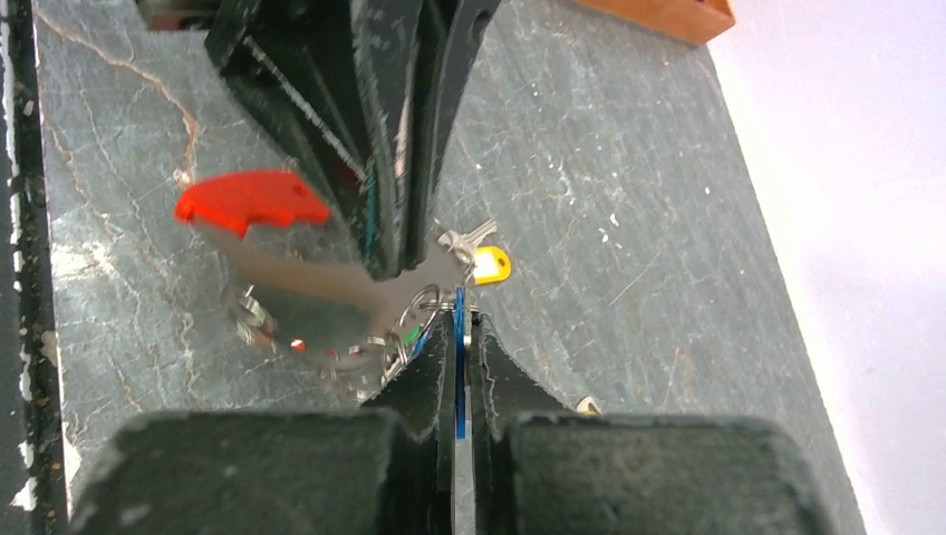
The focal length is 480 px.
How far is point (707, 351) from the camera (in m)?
0.434
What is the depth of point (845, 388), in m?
0.589
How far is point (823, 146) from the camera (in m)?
0.591
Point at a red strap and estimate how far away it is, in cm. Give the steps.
Location: (231, 201)
Edge pixels: (246, 172), (254, 224)
Size in the image = sqrt((254 - 246)^2 + (224 - 172)^2) = 53 px
Physical size ≈ 2.3 cm
Depth = focal length * physical size / size in the image = 480 * 2.3 / 53 = 20.8 cm
